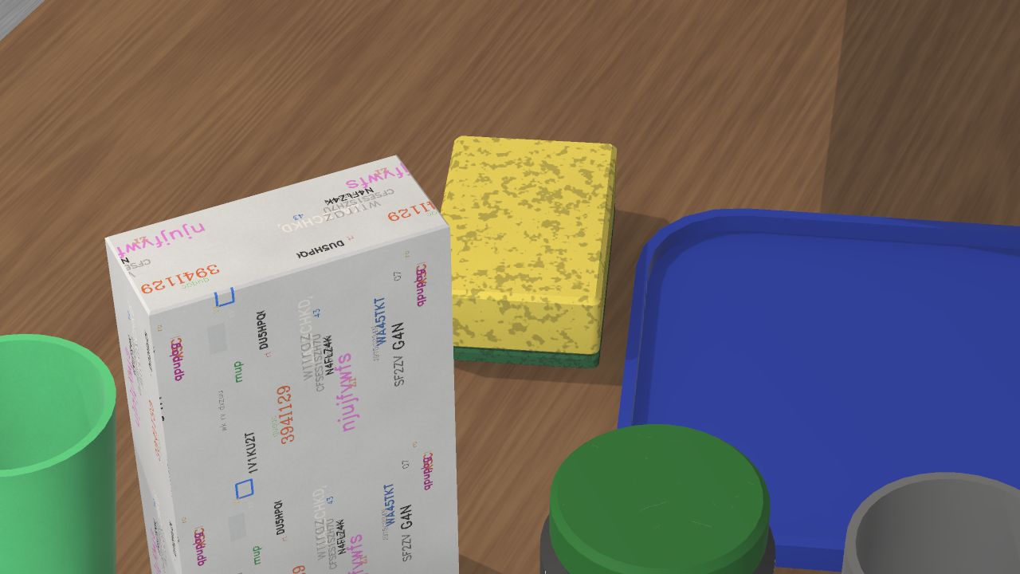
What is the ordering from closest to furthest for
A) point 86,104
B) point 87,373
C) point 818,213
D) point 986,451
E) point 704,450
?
point 704,450 → point 87,373 → point 986,451 → point 818,213 → point 86,104

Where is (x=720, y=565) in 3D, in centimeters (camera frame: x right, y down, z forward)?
(5.5, 7.3, 63.8)

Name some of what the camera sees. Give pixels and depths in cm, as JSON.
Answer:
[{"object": "sponge", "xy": [530, 249], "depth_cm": 90.7}]

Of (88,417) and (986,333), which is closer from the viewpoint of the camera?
(88,417)

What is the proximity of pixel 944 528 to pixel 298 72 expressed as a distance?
0.408 m

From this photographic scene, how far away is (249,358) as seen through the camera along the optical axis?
0.706 m

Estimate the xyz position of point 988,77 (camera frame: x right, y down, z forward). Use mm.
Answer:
(206, -90, 1050)

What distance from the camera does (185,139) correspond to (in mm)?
1018

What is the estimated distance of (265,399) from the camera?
0.719 meters

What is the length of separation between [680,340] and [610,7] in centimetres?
23.3

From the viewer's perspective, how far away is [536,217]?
0.922m

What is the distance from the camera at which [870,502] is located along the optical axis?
0.741 m

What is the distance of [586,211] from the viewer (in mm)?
925

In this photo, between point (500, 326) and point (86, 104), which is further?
point (86, 104)

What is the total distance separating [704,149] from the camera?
3.318 ft

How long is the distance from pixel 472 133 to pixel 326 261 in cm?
33.0

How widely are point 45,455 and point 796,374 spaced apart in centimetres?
27.6

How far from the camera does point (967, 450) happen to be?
867 millimetres
